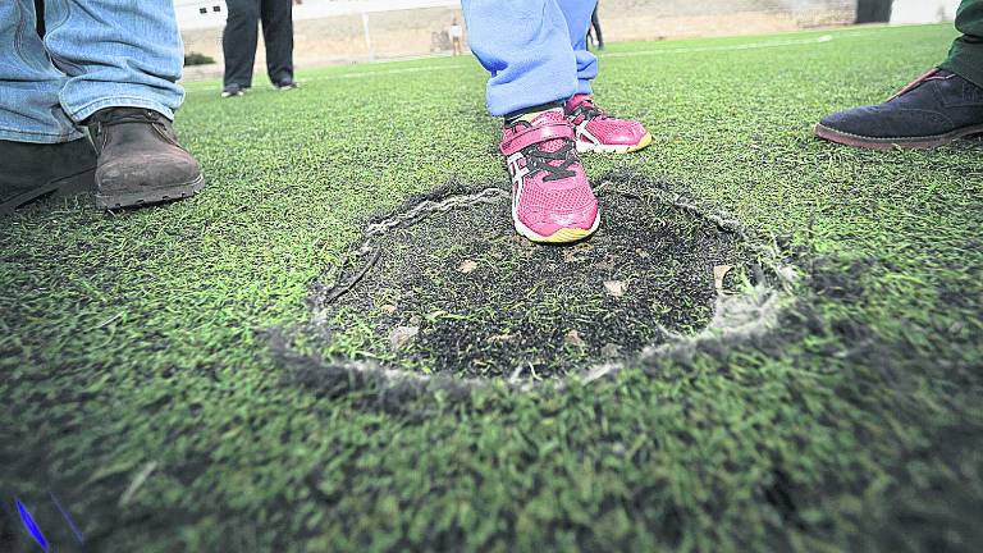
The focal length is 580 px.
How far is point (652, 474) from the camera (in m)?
0.318
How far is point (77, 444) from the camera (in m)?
0.350
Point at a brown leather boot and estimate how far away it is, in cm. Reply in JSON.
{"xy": [140, 159], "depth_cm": 64.6}
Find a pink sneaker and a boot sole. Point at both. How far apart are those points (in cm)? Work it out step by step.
Pink sneaker: pixel (548, 179), depth: about 61.6 cm
Boot sole: pixel (150, 196), depth: about 64.5 cm
Difference across the image: about 43.8 cm
Depth difference = 64.5 - 61.6 = 2.9 cm
Distance = sqrt(difference across the image^2 + depth difference^2) = sqrt(43.8^2 + 2.9^2) = 43.9 cm
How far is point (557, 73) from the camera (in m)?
0.661
